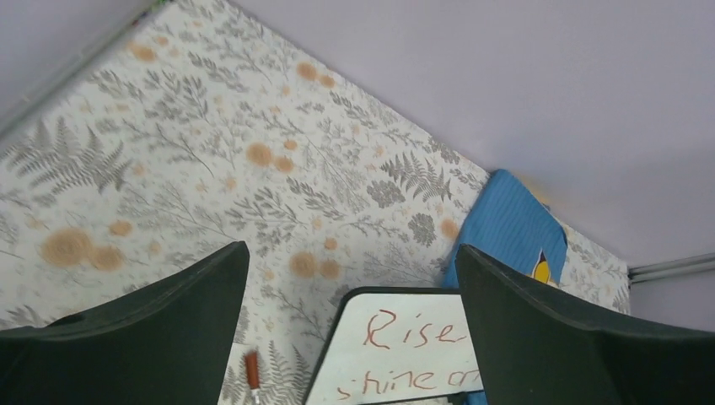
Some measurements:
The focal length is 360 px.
nearer to lens (the spot at pixel (409, 374) / the spot at pixel (152, 346)): spot at pixel (152, 346)
range the spot at pixel (160, 301) to the spot at pixel (152, 346) (cm): 1
camera-to-spot at pixel (639, 299) distance (cm): 87
3D dist the spot at pixel (632, 186) to the spot at pixel (409, 374) (cm): 57
the spot at pixel (632, 186) distance from lens (cm): 69
true distance the spot at pixel (71, 50) to the spot at pixel (639, 299) (cm): 122
depth to the spot at pixel (71, 50) (cm): 50
camera depth of the spot at pixel (160, 301) (cm): 9
